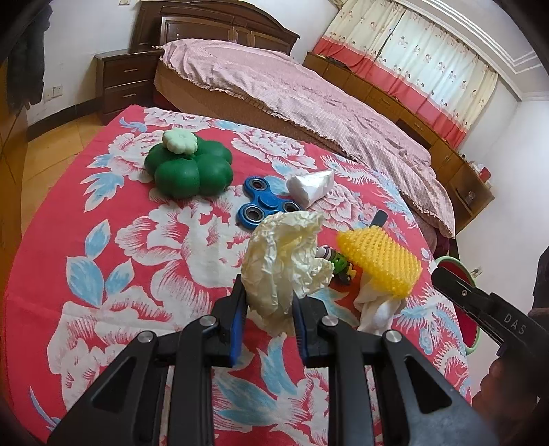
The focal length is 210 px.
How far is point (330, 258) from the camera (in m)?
0.184
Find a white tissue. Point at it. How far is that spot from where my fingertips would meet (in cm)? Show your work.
Where the fingertips would meet: at (271, 282), depth ≈ 13.1 cm
White tissue: at (307, 188), depth ≈ 22.6 cm
Ahead = object depth - fingertip depth = 22.6 - 13.1 = 9.5 cm
Right of the fingertips ≈ 4.0 cm
Down from the fingertips ≈ -7.7 cm
Straight-line distance = sqrt(ahead^2 + right^2 + down^2) = sqrt(9.5^2 + 4.0^2 + (-7.7)^2) = 12.9 cm
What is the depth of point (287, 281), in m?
0.092
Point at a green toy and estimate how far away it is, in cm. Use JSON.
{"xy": [205, 172], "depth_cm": 18.6}
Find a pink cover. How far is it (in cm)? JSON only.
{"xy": [296, 95], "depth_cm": 83.2}
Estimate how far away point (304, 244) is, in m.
0.099
